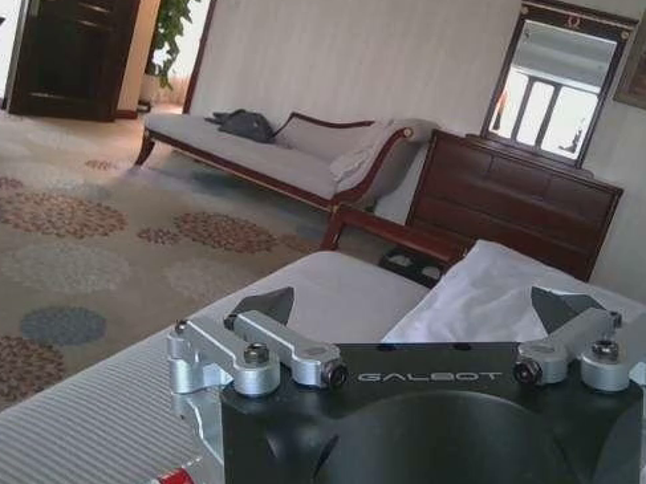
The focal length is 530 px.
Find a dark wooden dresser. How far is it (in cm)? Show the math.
Pixel: (482, 190)
Endpoints: (422, 175), (605, 232)
Span in the image = √((605 - 422)² + (232 - 175)²) = 192 px
Real span ≈ 112.9 cm
Distance = focal length · real span / span in the image = 530 · 112.9 / 192 = 311.7 cm
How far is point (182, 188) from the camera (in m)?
3.392
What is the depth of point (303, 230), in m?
3.303
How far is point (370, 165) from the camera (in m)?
3.101
